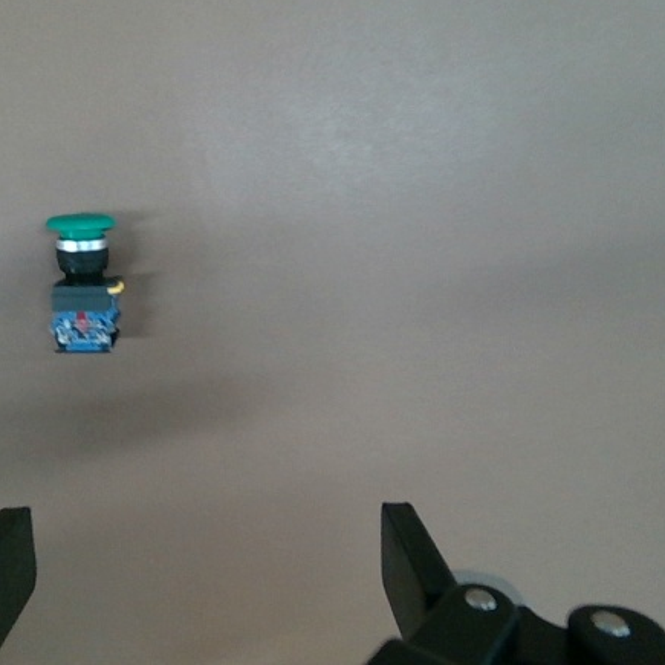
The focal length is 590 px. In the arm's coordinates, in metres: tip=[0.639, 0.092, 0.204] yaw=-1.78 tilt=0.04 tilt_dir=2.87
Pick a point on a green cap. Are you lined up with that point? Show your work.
Green cap: pixel (81, 228)
Spot straight below the gripper: (227, 343)
Error right in the picture ≈ -0.079 m
Error up in the picture ≈ 0.073 m
Picture right, in the arm's axes = (cos(yaw), sin(yaw)) = (cos(-1.78), sin(-1.78)) = (-0.208, -0.978)
Picture up, in the arm's axes = (-sin(yaw), cos(yaw)) = (0.978, -0.208)
Move = error right * picture right + error up * picture up = -0.079 * (-0.208, -0.978) + 0.073 * (0.978, -0.208) = (0.088, 0.062) m
Goal = tip + move = (0.639, 0.092) + (0.088, 0.062) = (0.727, 0.154) m
Length of the move = sqrt(0.088^2 + 0.062^2) = 0.108 m
Lined up (within 0.02 m)? 0.108 >= 0.02, so no
